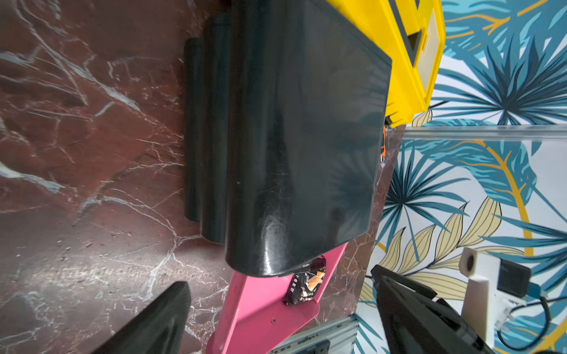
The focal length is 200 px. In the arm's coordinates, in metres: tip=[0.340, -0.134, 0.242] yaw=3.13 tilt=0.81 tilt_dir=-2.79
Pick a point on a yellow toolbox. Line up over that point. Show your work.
Yellow toolbox: pixel (402, 25)
Spot straight below the gripper: (159, 190)
Error right in the image ≈ 0.244 m
Error up in the image ≈ 0.190 m
Image right, in the arm's axes = (cos(yaw), sin(yaw)) = (cos(3.13), sin(3.13)) = (-1.000, 0.012)
Image up, in the arm's axes = (-sin(yaw), cos(yaw)) = (-0.012, -1.000)
Move = error right · image right + error up · image up = 0.244 · (-1.000, 0.012) + 0.190 · (-0.012, -1.000) = (-0.246, -0.187) m
Goal = tip + move = (0.340, -0.134) + (-0.246, -0.187) = (0.094, -0.321) m
Distance to move = √((-0.246)² + (-0.187)²) = 0.309 m
Lined up before moving (within 0.02 m)? 0.309 ≥ 0.02, so no
